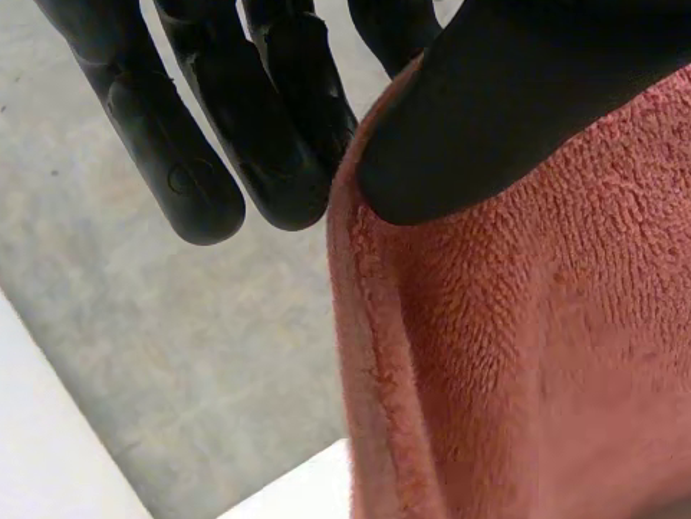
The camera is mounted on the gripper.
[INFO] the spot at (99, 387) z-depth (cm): 69
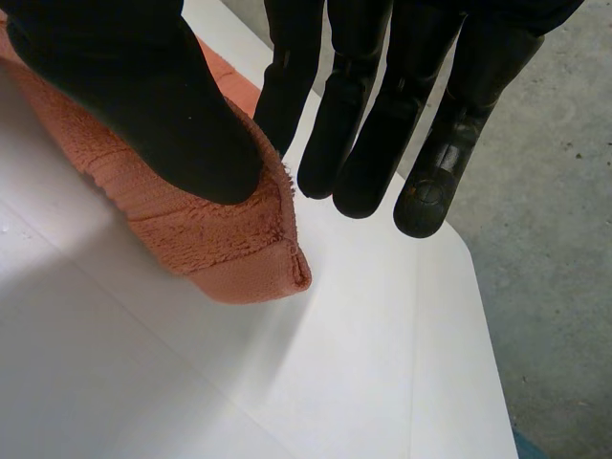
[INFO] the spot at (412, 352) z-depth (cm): 28
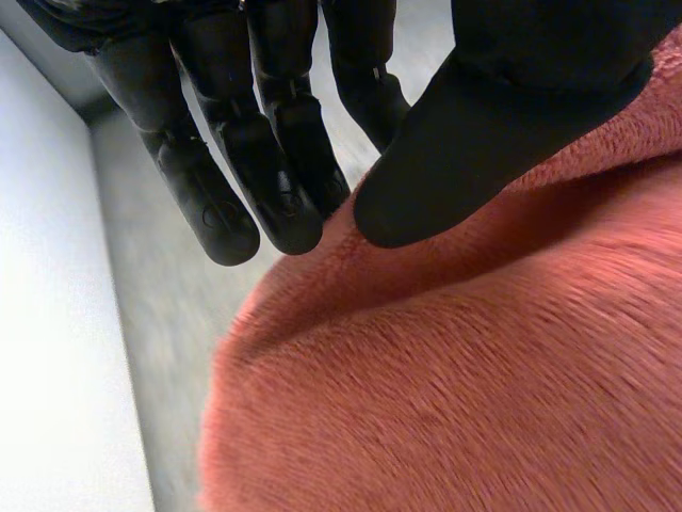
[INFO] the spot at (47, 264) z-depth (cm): 66
